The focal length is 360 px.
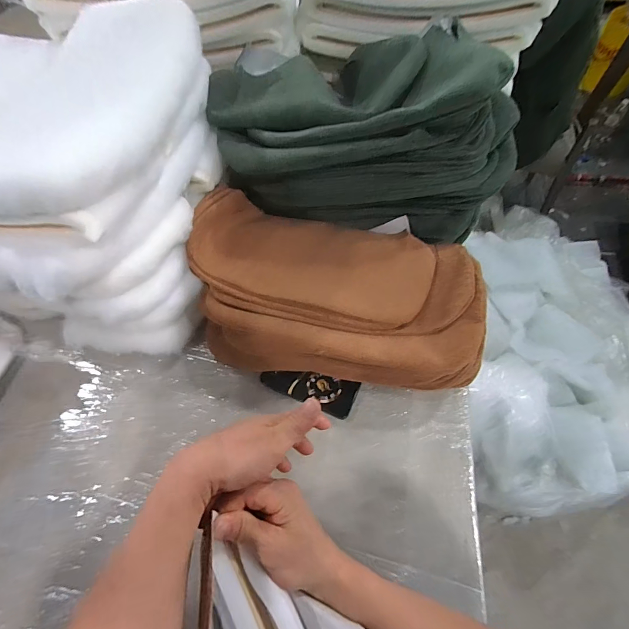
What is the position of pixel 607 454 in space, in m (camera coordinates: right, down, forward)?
(0.733, 0.351, 0.897)

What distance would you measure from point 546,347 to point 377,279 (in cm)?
75.1

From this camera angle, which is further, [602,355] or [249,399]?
[602,355]

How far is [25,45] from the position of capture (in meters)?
0.637

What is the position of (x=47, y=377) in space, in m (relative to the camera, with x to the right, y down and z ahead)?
(-0.508, 0.120, 0.683)

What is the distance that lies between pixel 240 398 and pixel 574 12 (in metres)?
1.407

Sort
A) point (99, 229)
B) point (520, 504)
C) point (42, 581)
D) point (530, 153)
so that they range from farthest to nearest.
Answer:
point (530, 153), point (520, 504), point (42, 581), point (99, 229)

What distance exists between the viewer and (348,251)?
67.2cm

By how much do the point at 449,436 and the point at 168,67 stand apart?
0.710 meters

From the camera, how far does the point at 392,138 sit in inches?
22.49

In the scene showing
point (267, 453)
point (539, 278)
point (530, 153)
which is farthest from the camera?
point (530, 153)

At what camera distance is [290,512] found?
33.5 cm

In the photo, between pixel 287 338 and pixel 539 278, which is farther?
pixel 539 278

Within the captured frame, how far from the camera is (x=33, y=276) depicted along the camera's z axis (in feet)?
1.477

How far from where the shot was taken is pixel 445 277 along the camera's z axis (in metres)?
0.605

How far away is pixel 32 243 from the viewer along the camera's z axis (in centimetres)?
46.0

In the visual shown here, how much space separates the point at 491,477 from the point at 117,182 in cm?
107.3

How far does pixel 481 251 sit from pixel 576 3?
2.378 ft

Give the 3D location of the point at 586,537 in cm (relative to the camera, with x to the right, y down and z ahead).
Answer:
(83.4, 68.3, 109.8)

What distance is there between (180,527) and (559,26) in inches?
61.08

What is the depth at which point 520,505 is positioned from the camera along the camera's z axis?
3.170 ft

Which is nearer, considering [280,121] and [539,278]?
[280,121]

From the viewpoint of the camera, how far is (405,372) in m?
0.556
